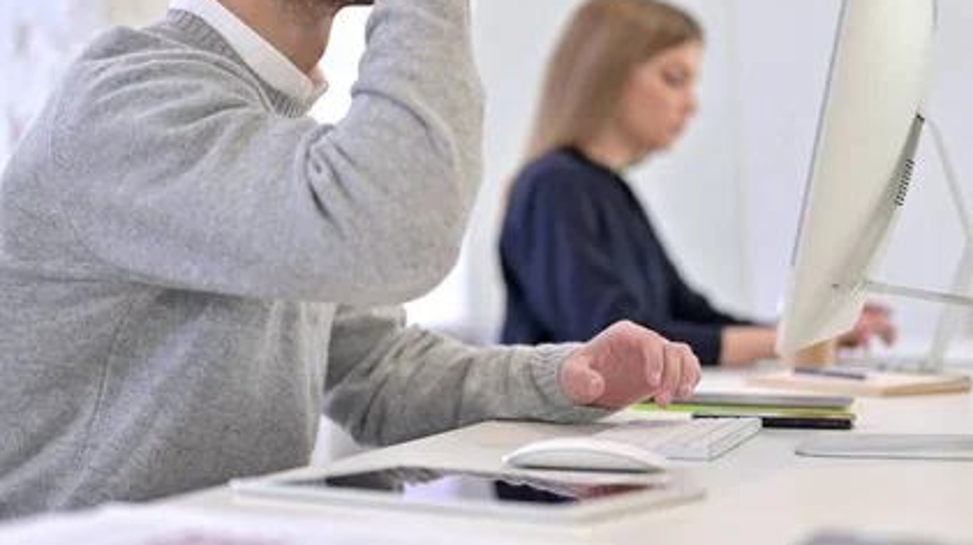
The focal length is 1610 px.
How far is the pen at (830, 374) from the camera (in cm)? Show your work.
Edges: (793, 370), (867, 376)
Physical size across the line of sight ~ 9.7 cm
Size in the image = sqrt((867 - 793)**2 + (376 - 370)**2) = 74 px
Depth = focal length * physical size / size in the image = 1610 * 9.7 / 74 = 211.0 cm
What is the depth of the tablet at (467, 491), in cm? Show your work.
Edges: (233, 488), (693, 500)
Physical size across the line of sight ~ 29.2 cm
Size in the image = sqrt((693 - 233)**2 + (500 - 488)**2) = 460 px
Depth = focal length * physical size / size in the image = 1610 * 29.2 / 460 = 102.2 cm
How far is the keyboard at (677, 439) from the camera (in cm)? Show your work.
Edges: (593, 436), (760, 430)
Physical size across the line of sight ~ 14.4 cm
Size in the image = sqrt((760 - 593)**2 + (436 - 430)**2) = 167 px
Depth = focal length * physical size / size in the image = 1610 * 14.4 / 167 = 138.8 cm
